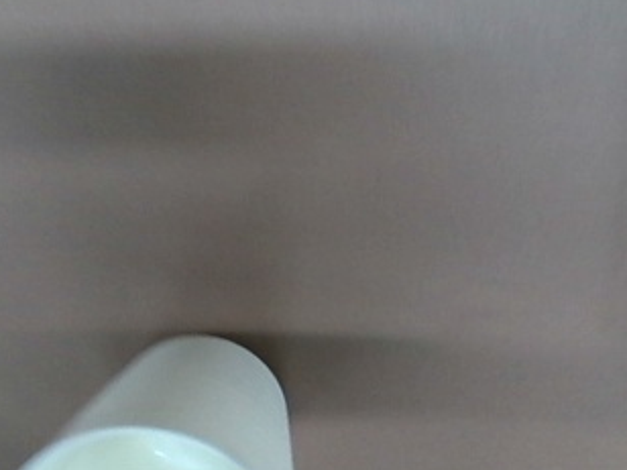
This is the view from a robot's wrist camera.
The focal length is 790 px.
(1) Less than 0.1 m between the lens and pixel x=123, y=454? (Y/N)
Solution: N
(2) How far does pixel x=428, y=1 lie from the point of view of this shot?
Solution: 228 mm
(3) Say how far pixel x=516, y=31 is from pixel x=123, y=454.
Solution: 179 mm
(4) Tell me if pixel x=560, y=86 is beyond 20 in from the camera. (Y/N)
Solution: N
